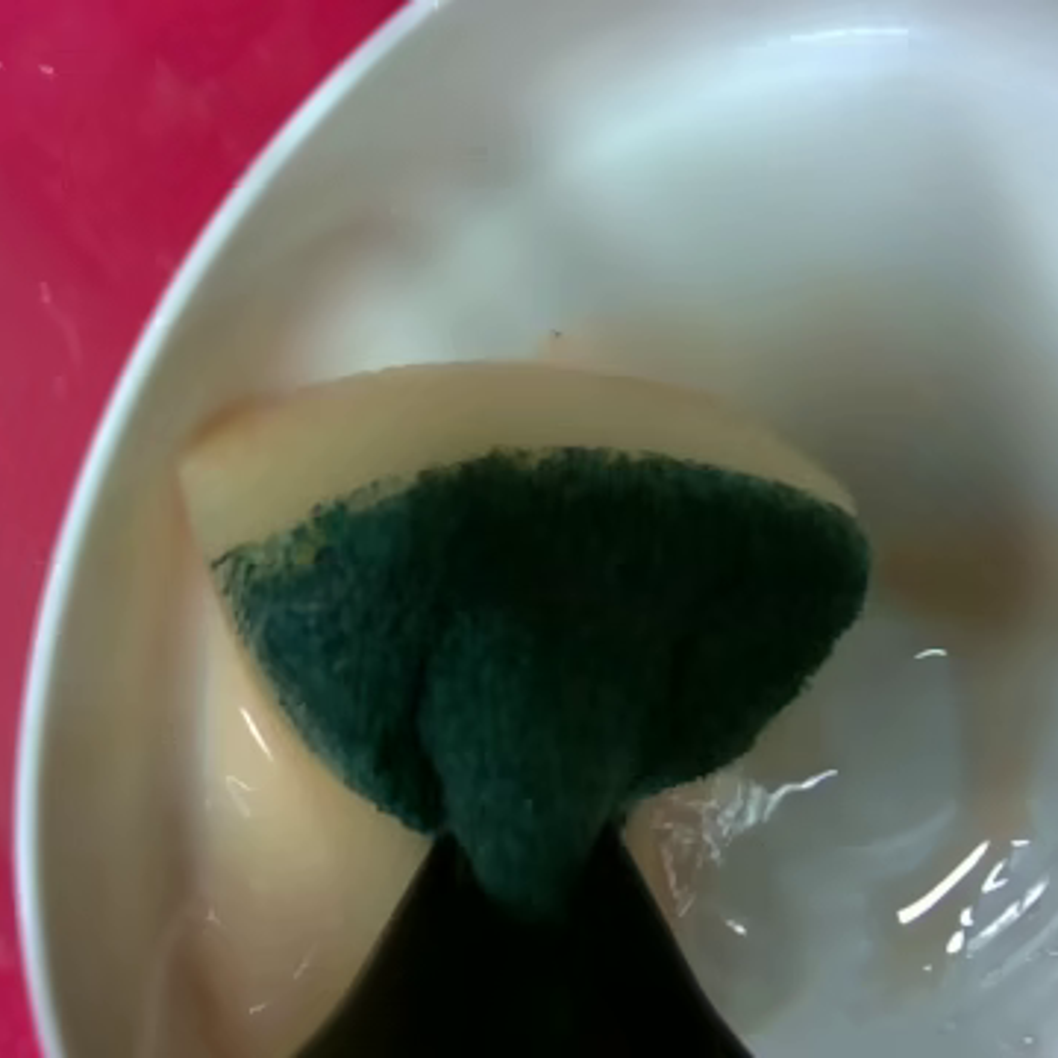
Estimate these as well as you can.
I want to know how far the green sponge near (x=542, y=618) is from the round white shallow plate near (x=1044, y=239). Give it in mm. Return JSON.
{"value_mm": 73}
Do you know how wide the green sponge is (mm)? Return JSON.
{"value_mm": 41}
